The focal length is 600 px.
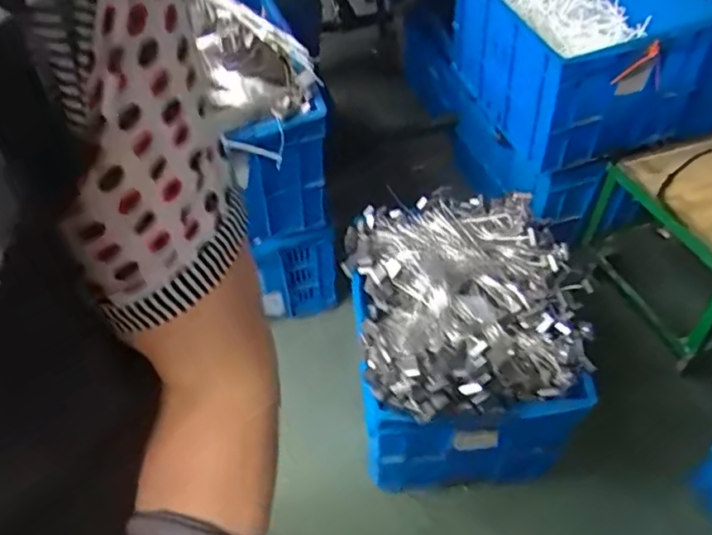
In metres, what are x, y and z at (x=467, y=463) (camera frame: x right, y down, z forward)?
(0.229, 0.402, 1.227)

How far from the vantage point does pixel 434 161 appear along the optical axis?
2.017 meters

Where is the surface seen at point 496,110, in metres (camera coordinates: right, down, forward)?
(0.391, -0.435, 1.658)

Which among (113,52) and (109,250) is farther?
(109,250)

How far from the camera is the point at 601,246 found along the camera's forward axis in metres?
1.614

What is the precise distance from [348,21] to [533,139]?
1.445m

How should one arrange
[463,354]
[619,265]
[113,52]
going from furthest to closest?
[619,265] > [463,354] > [113,52]

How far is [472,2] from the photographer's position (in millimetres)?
1610

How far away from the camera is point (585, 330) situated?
1.147m

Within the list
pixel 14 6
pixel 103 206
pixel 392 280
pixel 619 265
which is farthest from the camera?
pixel 619 265

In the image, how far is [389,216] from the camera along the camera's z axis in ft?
4.551

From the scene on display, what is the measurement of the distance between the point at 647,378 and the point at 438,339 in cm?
85.7

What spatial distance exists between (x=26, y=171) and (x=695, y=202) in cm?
147.3

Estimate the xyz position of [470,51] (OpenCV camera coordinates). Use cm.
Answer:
(32.3, -60.4, 167.4)

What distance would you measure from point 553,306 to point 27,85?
113.8 cm

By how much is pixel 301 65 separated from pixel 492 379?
0.731 meters

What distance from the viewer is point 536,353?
1116 millimetres

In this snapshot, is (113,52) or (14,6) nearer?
(14,6)

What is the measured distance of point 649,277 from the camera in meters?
1.446

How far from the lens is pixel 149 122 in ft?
0.778

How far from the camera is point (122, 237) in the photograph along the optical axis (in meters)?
0.248

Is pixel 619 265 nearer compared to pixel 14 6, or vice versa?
pixel 14 6

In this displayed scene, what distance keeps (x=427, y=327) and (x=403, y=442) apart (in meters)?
0.225
